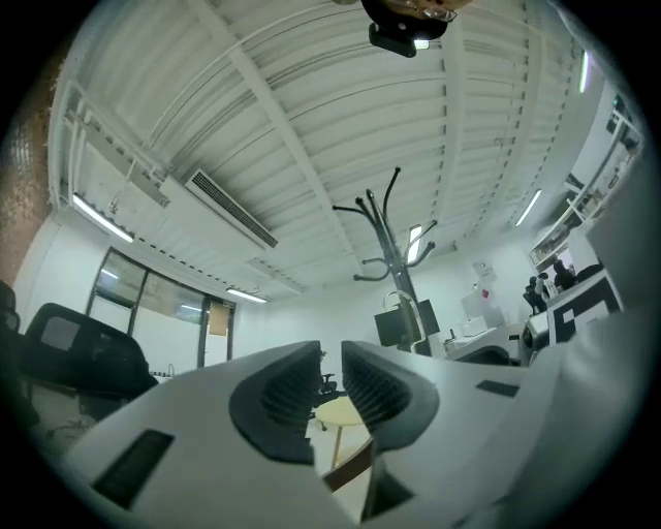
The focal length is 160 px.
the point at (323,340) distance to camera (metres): 6.25
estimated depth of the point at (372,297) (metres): 6.58
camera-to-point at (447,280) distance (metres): 5.71
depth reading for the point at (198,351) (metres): 4.44
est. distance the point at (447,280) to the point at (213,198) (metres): 8.29
